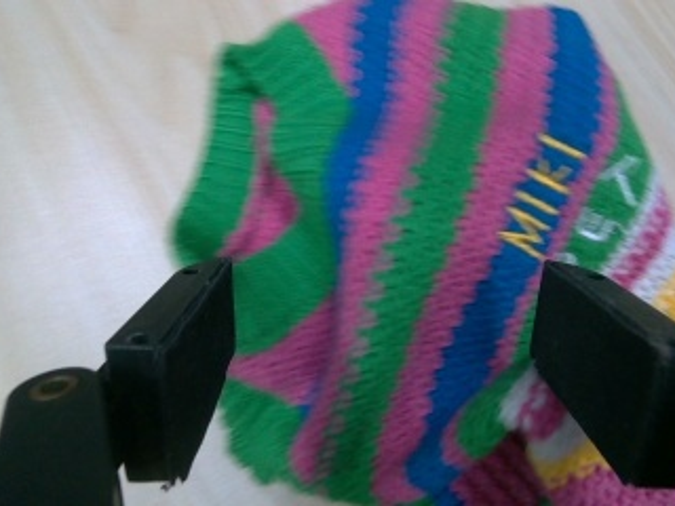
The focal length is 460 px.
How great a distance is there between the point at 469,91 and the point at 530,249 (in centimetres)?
4.8

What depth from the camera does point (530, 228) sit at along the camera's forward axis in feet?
0.39

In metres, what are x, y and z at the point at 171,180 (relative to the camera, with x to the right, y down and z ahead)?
(-0.057, -0.025, 0.156)

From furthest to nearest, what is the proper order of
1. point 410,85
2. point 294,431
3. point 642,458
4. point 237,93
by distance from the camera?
point 237,93 → point 410,85 → point 294,431 → point 642,458

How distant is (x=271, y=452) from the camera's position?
0.378 ft

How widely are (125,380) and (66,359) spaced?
101 millimetres

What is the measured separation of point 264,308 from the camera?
0.12m

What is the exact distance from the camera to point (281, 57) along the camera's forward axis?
0.15m

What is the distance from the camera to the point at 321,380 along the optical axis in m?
0.11

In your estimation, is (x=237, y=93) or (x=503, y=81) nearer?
(x=503, y=81)

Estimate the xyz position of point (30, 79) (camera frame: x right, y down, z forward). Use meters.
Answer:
(-0.111, -0.063, 0.165)

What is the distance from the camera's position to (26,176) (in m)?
0.16

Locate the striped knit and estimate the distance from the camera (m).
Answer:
[441,262], 0.118 m

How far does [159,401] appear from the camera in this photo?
66 mm

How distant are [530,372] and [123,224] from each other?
132mm

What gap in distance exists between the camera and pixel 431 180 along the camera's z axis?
0.402 ft

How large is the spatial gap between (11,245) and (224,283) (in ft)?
0.35

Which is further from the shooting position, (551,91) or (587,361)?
(551,91)
